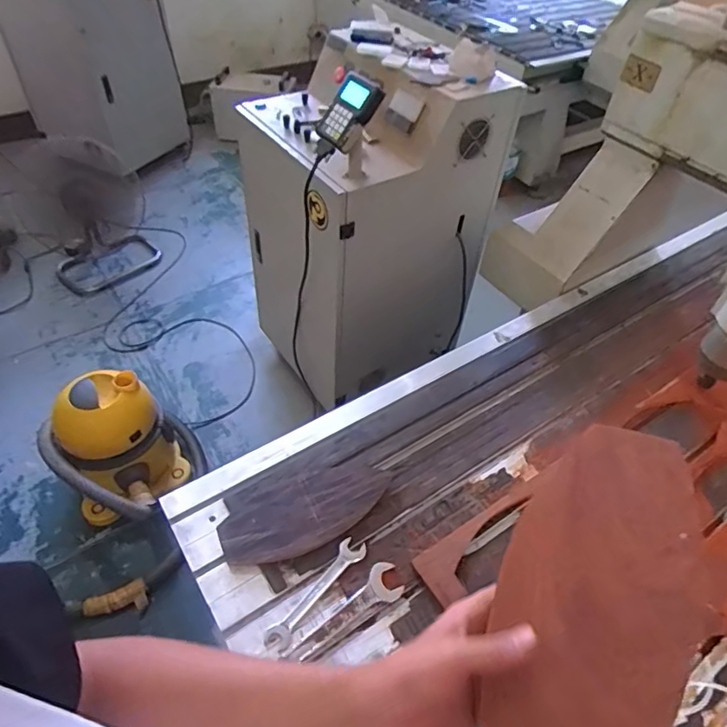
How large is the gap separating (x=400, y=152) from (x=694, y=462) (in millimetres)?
949

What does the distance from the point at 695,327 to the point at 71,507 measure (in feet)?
6.046

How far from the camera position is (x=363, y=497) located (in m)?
0.870

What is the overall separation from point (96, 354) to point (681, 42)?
2103mm

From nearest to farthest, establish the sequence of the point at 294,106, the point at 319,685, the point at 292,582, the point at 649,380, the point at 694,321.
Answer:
1. the point at 319,685
2. the point at 292,582
3. the point at 649,380
4. the point at 694,321
5. the point at 294,106

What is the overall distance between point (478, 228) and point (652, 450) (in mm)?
1284

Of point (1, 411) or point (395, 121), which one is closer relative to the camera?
point (395, 121)

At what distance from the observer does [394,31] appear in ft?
4.849

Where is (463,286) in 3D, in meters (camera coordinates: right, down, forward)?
(0.334, -0.256, 1.746)

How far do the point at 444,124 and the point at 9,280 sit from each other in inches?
81.97

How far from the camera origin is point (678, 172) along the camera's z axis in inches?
45.86

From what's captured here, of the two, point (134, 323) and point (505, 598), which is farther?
point (134, 323)

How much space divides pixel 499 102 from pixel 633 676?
1.285 meters

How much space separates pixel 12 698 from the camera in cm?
27.0

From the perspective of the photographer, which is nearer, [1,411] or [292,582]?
[292,582]

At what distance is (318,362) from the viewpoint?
1.778 m

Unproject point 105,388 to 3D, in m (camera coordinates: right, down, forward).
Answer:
(-0.726, 0.069, 1.470)

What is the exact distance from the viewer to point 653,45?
1112 millimetres

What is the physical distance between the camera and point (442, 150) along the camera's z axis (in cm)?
128.8

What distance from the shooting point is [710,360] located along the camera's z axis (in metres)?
0.995

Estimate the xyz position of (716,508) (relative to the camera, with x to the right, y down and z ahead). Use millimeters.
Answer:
(620, 255, 920)

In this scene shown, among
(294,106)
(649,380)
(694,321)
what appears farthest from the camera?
(294,106)

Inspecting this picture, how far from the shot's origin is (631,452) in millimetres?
395
